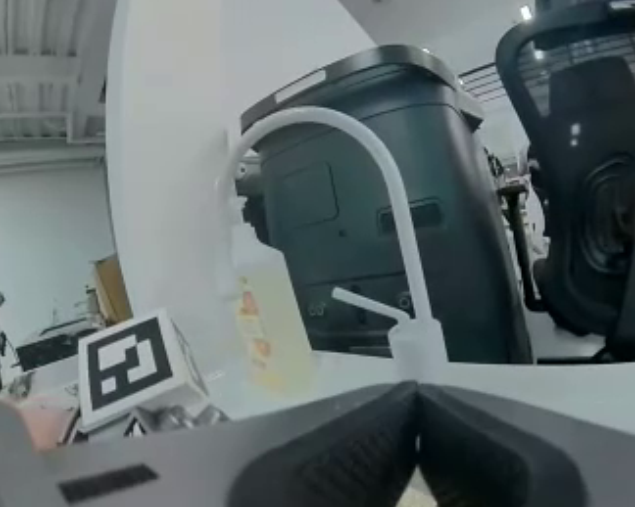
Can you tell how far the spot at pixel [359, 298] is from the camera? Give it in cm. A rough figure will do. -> 31 cm.
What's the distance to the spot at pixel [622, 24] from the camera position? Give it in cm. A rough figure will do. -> 24 cm.
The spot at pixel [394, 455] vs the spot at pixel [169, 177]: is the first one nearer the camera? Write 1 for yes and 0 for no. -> 1
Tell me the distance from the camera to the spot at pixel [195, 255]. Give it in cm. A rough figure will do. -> 63 cm.
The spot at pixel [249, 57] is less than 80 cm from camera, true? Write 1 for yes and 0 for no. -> 0
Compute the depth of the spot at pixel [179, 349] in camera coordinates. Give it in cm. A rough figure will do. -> 18 cm.
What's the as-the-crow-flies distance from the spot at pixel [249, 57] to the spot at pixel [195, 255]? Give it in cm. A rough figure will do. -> 164 cm.
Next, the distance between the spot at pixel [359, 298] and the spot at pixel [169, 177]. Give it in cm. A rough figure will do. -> 50 cm.
